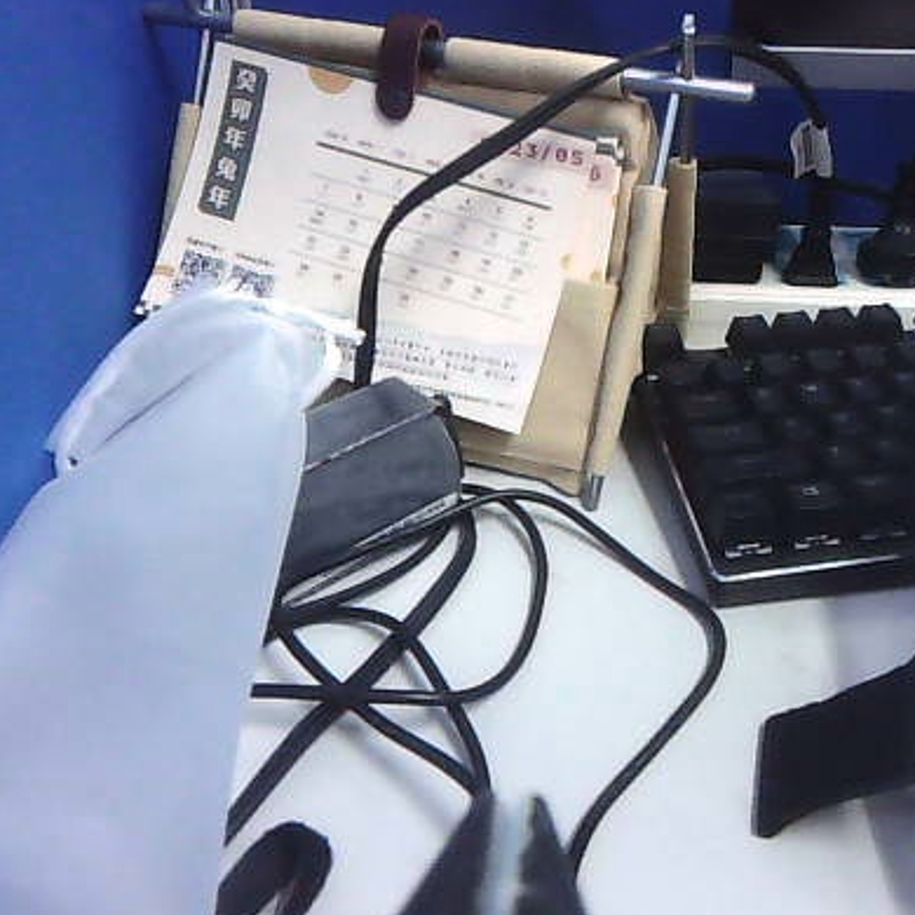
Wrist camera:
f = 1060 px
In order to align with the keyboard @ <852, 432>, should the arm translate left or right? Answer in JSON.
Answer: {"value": "right"}
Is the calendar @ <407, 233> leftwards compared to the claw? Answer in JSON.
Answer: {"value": true}
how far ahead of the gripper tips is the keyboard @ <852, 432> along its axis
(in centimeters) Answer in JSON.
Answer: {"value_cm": 26.2}
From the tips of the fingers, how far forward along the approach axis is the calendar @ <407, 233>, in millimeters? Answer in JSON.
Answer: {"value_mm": 315}
